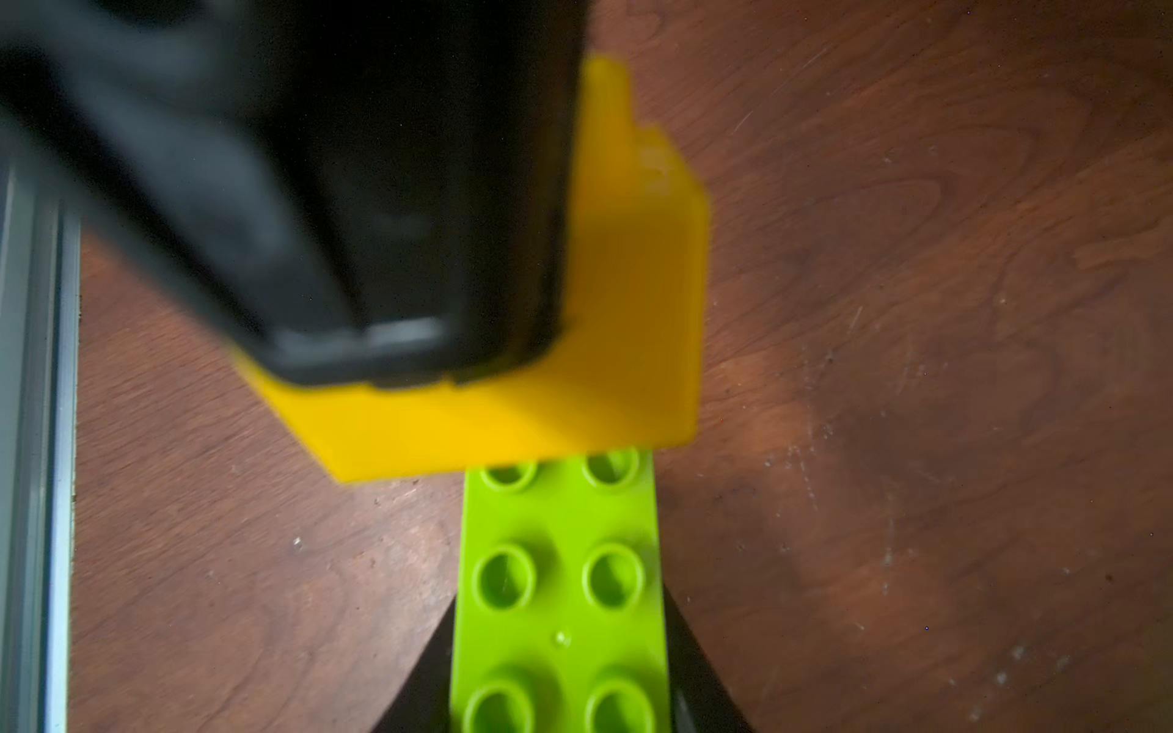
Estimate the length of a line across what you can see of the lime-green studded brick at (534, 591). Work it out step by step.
Physical size ~ 3.2 cm
Edge pixels: (458, 591), (661, 591)
Apparent size = 661 - 458 = 203 px
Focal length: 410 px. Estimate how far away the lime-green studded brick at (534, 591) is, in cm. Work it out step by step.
Distance = focal length * physical size / apparent size = 410 * 3.2 / 203 = 6.5 cm
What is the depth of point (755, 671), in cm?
10.7
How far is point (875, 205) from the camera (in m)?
0.144
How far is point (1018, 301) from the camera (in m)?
0.126
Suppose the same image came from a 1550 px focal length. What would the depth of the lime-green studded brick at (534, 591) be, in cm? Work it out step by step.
Distance = focal length * physical size / apparent size = 1550 * 3.2 / 203 = 24.4 cm
